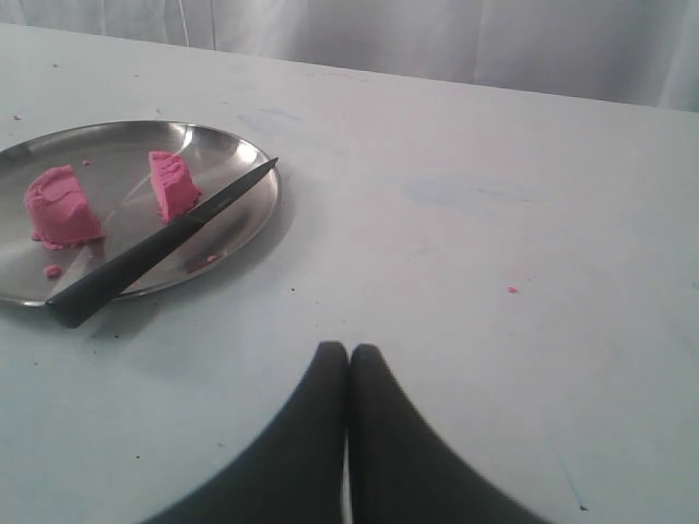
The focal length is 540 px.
Prompt: I want to know how far pixel (634, 199) is from the knife seen at (154, 249). Use millimetres. Leave out the unit.
Response: 399

Prompt: Which of pixel (558, 195) and the knife seen at (154, 249) is the camera farther from?
Response: pixel (558, 195)

Prompt: Could you check which is nearer to the camera, pixel (482, 219) or pixel (398, 47)?
Response: pixel (482, 219)

Prompt: camera distance: pixel (19, 21) less than pixel (634, 199)?
Response: no

Prompt: what depth is pixel (634, 103) at
Use millimetres. Leave out the unit.
Response: 694

Prompt: is pixel (674, 202) closer than 200 mm to the camera
Response: no

Prompt: Can you estimate how far pixel (398, 47) is from pixel (674, 202)? Use millimetres. Leave out the unit.
Response: 417

